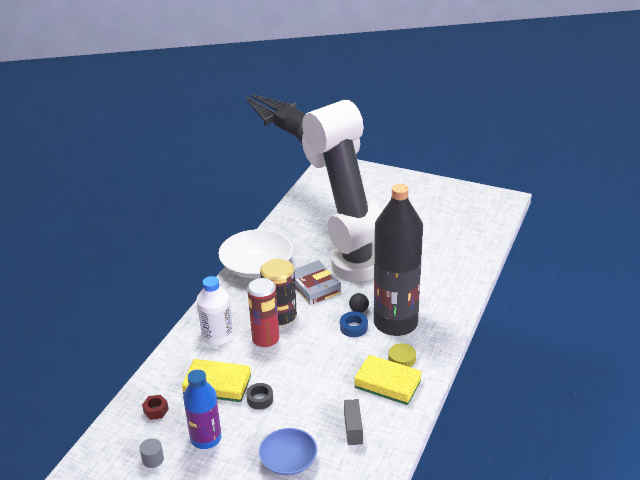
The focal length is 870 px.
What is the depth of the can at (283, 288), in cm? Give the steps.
True size ≈ 12.9 cm
Edges: (272, 259), (294, 318)
Size in pixels = √((294 - 272)² + (318 - 259)²) = 63 px
Depth = focal length · true size / size in pixels = 870 · 12.9 / 63 = 178.1 cm
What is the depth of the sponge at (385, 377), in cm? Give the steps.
True size ≈ 10.8 cm
Edges: (359, 369), (416, 388)
Size in pixels = √((416 - 359)² + (388 - 369)²) = 60 px
Depth = focal length · true size / size in pixels = 870 · 10.8 / 60 = 156.6 cm
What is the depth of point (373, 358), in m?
1.601
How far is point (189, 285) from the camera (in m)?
2.970
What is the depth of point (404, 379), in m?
1.555
